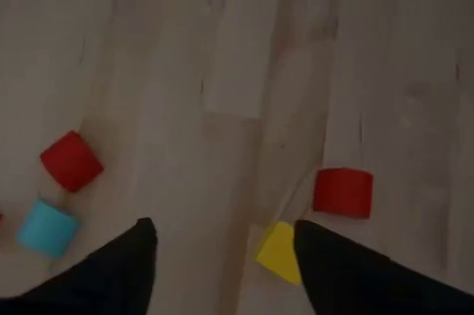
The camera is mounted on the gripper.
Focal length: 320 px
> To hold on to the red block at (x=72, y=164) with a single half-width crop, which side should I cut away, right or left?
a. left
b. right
b
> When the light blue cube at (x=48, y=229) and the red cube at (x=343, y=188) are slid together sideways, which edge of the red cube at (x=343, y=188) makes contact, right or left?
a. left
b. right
a
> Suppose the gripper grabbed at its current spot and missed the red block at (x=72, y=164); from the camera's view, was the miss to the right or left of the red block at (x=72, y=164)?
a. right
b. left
a
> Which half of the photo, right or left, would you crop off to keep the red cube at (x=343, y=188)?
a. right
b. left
b
